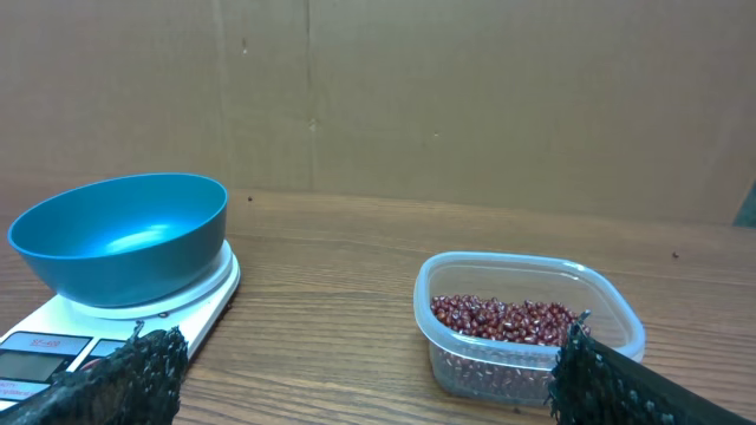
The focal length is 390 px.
Teleop here — fingers closer to the scale at (72, 332) or the blue bowl at (119, 240)?
Answer:
If you compare the scale at (72, 332) and the blue bowl at (119, 240), the one nearest the gripper jaws is the scale.
